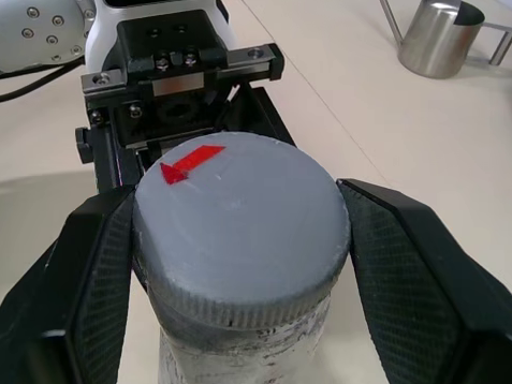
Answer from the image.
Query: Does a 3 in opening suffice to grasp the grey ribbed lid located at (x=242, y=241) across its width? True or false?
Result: True.
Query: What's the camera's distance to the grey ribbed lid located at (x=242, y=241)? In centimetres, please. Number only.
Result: 8.8
